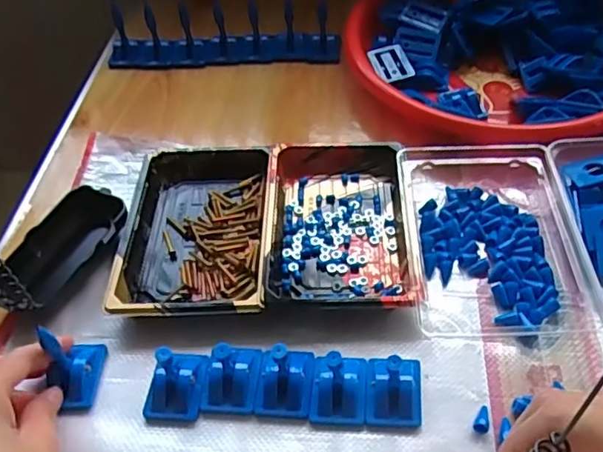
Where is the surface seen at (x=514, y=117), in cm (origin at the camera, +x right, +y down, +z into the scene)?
(20.0, -10.2, 54.6)

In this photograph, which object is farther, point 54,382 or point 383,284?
point 383,284

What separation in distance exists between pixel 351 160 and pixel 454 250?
125 mm

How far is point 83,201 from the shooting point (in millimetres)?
478

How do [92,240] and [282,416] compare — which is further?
[92,240]

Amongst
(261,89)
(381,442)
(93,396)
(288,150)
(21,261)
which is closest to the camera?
(381,442)

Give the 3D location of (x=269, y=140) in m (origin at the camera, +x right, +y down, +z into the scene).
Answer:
(-0.029, -0.078, 0.548)

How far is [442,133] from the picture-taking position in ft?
1.70

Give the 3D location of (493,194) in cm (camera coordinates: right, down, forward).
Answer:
(15.8, -2.6, 48.0)

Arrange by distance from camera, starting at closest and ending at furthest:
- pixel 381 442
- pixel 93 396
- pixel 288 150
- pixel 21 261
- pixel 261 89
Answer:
pixel 381 442 < pixel 93 396 < pixel 21 261 < pixel 288 150 < pixel 261 89

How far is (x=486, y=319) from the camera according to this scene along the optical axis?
405 millimetres

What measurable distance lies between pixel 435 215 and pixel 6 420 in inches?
12.35

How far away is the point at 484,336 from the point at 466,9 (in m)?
0.35

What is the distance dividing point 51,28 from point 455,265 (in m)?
0.92

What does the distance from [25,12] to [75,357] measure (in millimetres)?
845

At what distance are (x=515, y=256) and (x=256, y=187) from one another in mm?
214

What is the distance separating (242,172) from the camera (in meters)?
0.51

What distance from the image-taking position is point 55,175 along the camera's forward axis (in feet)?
1.80

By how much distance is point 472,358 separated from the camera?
0.39 metres

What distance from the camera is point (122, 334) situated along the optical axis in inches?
16.89

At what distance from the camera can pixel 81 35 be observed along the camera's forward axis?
1094 millimetres

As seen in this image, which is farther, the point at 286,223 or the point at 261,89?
the point at 261,89

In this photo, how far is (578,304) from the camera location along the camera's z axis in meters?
0.40
